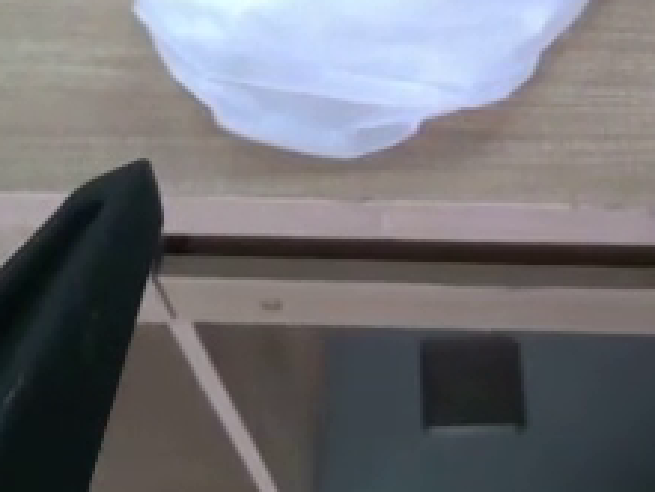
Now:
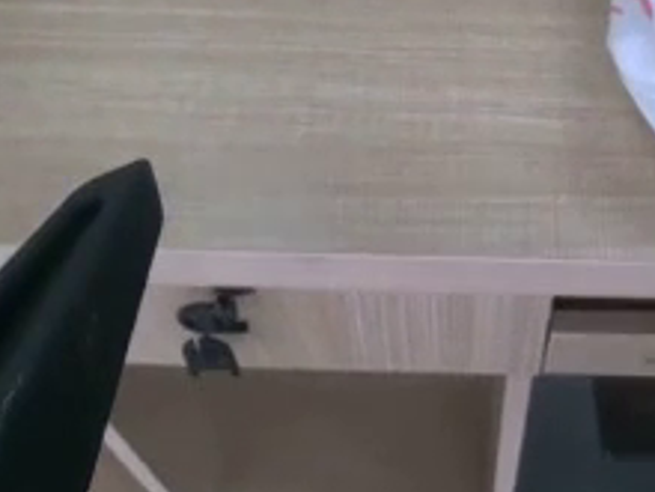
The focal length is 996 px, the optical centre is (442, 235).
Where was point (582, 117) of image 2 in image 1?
[140, 66]
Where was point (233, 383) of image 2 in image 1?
hidden
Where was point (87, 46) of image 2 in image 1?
out of view
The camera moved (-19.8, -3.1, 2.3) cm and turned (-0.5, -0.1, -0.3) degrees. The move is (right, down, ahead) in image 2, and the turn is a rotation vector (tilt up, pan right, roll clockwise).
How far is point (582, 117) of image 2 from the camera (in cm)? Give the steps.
Match in image 1: (140, 66)
Lens distortion: small
With the camera's turn undone = (140, 66) rotated by (0.5, 0.1, 0.3) degrees = (142, 56)
Disparity in x = 142 - 582 = -440 px
Pixels from centre = 142 - 442 = -300 px
Depth = (focal length · move right - pixels from centre · move ahead) / disparity = (996 · (-19.8) - (-300) · 2.3) / (-440) = (-19720.8 - (-690)) / (-440) = -19030.8 / (-440) = 43.3 cm
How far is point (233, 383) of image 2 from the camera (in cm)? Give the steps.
Match in image 1: hidden, so can't triangulate
Estimated depth ≈ 101.1 cm
